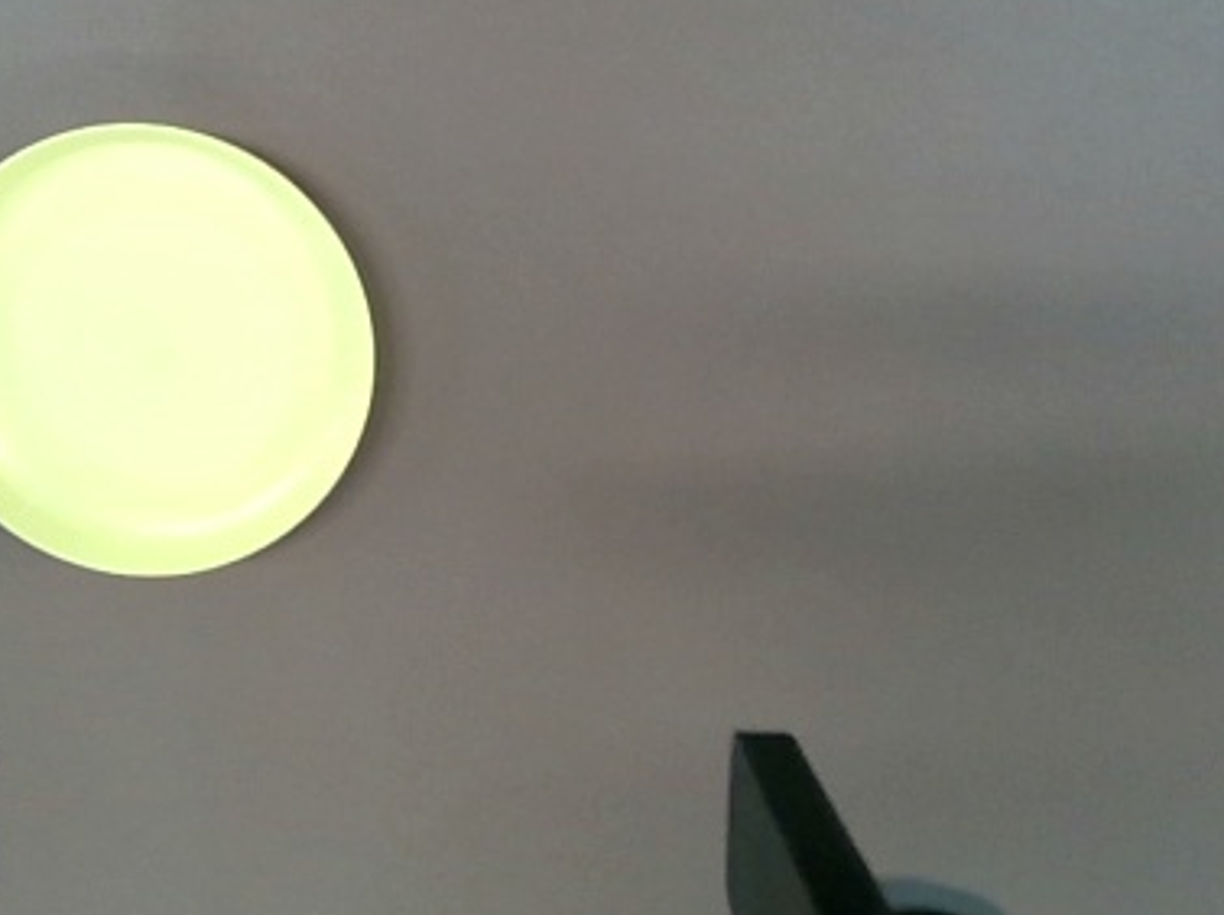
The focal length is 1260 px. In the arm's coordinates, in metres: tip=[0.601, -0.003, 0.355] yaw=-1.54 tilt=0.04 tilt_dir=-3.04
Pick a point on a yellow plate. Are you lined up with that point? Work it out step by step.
Yellow plate: at (141, 342)
Going straight down, the gripper lands at: (419, 316)
Error right in the image ≈ -0.113 m
Error up in the image ≈ -0.009 m
Image right, in the arm's axes = (cos(yaw), sin(yaw)) = (cos(-1.54), sin(-1.54)) = (0.031, -1.000)
Image up, in the arm's axes = (-sin(yaw), cos(yaw)) = (1.000, 0.031)
Move = error right * image right + error up * image up = -0.113 * (0.031, -1.000) + (-0.009) * (1.000, 0.031) = (-0.013, 0.113) m
Goal = tip + move = (0.601, -0.003) + (-0.013, 0.113) = (0.588, 0.110) m
Distance to move = sqrt((-0.013)^2 + 0.113^2) = 0.114 m
Lined up (within 0.02 m)? 0.114 >= 0.02, so no
